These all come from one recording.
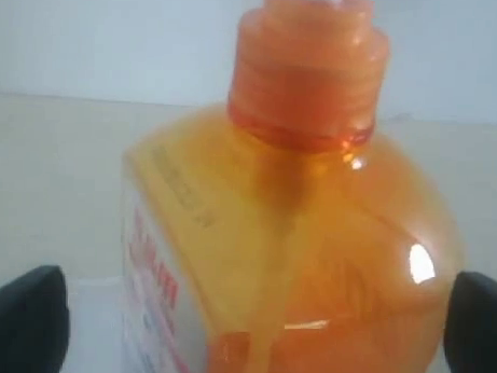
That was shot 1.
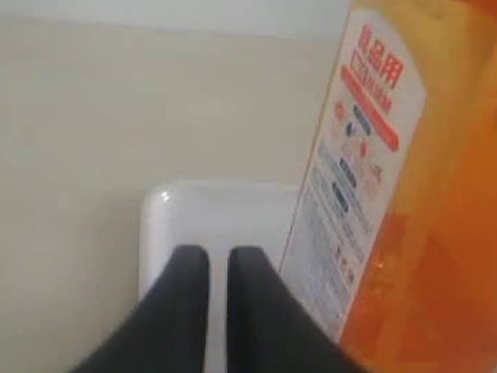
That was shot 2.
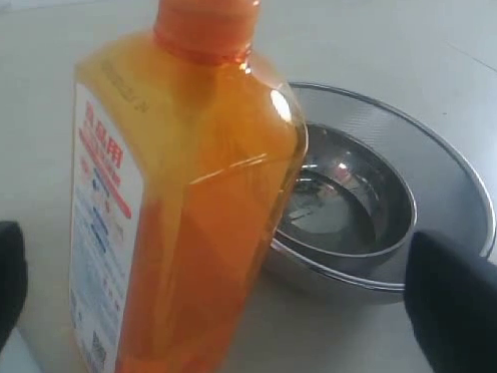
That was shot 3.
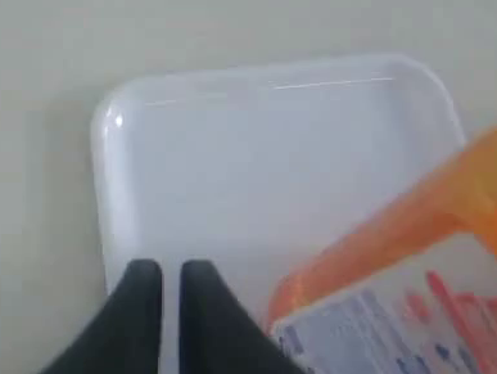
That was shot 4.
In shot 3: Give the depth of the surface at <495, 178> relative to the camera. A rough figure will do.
roughly 54 cm
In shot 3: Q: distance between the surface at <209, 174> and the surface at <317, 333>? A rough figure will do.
roughly 21 cm
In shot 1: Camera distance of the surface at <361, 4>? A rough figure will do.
roughly 53 cm
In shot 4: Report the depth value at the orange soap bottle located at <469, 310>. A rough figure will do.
roughly 15 cm
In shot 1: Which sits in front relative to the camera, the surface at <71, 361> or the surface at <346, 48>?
the surface at <71, 361>
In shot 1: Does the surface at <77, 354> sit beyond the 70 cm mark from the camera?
nope
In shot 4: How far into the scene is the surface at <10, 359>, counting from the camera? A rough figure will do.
roughly 29 cm
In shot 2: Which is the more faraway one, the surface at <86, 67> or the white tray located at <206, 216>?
the surface at <86, 67>
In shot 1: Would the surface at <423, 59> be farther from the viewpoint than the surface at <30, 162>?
yep
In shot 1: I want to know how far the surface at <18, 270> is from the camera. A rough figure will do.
roughly 38 cm
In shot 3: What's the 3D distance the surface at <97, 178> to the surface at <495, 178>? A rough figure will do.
roughly 47 cm
